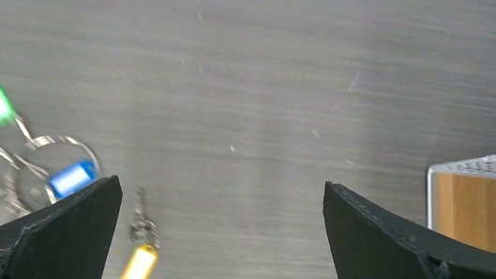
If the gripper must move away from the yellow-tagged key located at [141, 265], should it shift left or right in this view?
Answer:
right
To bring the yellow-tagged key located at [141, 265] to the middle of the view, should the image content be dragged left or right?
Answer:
right
